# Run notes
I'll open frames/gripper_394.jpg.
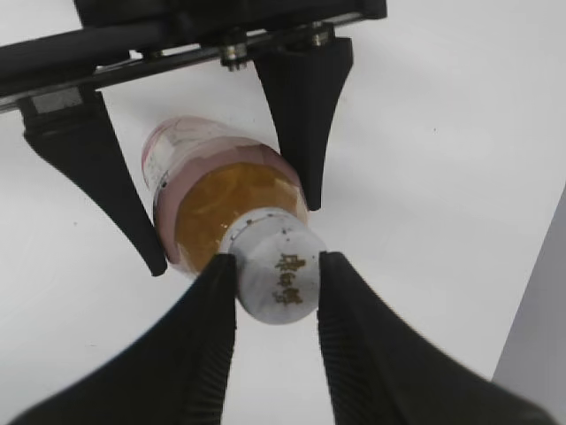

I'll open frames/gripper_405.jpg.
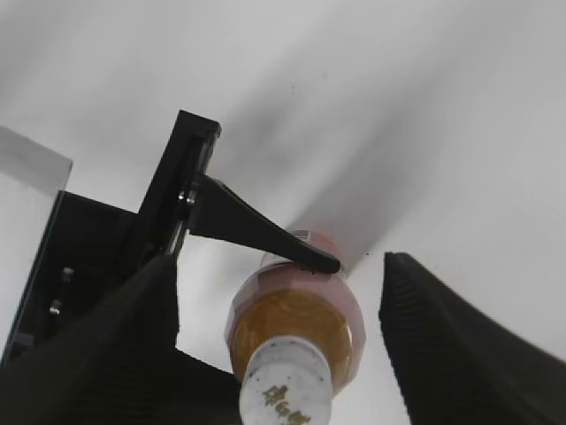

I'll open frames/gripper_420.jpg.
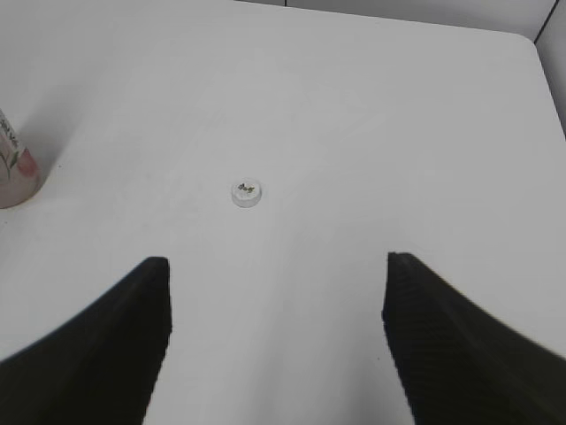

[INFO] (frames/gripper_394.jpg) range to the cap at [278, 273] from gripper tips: 4 millimetres
